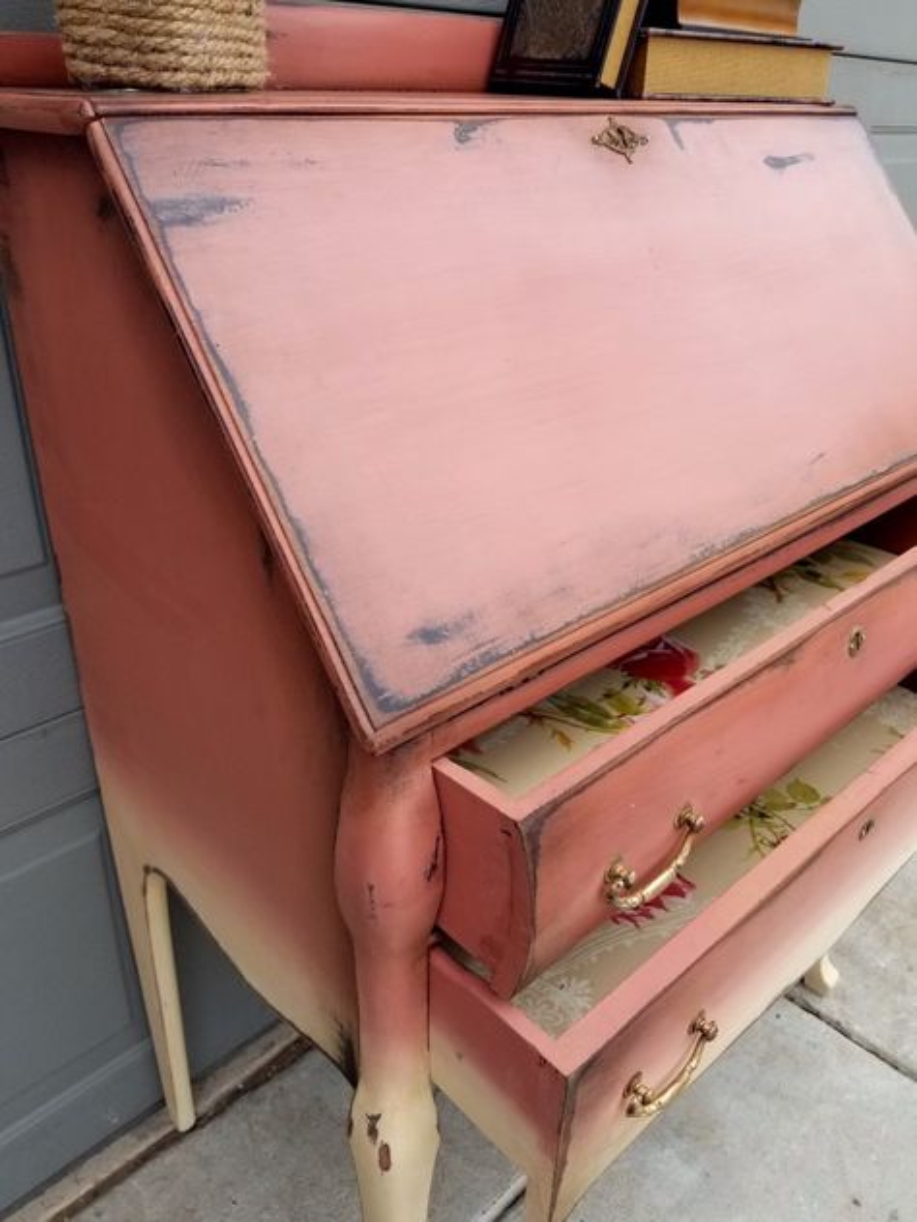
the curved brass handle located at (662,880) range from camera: 47.1 inches
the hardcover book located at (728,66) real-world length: 7.7 inches
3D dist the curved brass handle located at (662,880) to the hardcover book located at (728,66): 32.6 inches
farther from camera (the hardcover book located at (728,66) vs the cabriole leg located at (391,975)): the hardcover book
